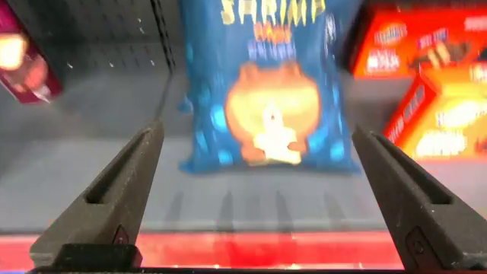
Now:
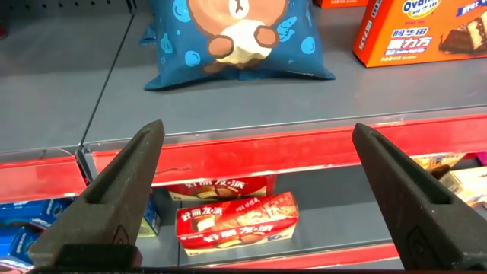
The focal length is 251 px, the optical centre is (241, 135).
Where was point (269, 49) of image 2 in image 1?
[300, 159]
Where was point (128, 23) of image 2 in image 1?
[167, 85]
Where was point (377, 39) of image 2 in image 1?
[408, 141]
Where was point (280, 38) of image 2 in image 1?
[310, 150]
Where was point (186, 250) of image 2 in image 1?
out of view
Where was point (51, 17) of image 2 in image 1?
[100, 74]
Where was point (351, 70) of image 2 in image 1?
hidden
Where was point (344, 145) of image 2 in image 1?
[367, 252]
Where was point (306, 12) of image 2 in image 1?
[337, 121]
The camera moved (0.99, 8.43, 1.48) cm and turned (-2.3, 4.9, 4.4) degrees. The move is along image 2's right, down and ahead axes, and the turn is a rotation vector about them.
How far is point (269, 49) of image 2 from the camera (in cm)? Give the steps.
Same point in image 1: (300, 159)
Lens distortion: small
With the camera's turn undone = (300, 159) rotated by (2.3, -4.9, -4.4) degrees = (279, 145)
Parallax in y = 145 - 49 = 96 px
Pixels from centre = 145 - 135 = 10 px
Depth = (focal length × move down - pixels from centre × move ahead) / parallax = (251 × 8.43 - 10 × 1.48) / 96 = (2115.93 - 14.8) / 96 = 2101.13 / 96 = 21.9 cm
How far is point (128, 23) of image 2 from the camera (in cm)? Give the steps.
Same point in image 1: (167, 85)
Lens distortion: small
With the camera's turn undone = (167, 85) rotated by (2.3, -4.9, -4.4) degrees = (138, 80)
Parallax in y = 80 - 23 = 57 px
Pixels from centre = 80 - 135 = -55 px
Depth = (focal length × move down - pixels from centre × move ahead) / parallax = (251 × 8.43 - (-55) × 1.48) / 57 = (2115.93 - (-81.4)) / 57 = 2197.33 / 57 = 38.5 cm
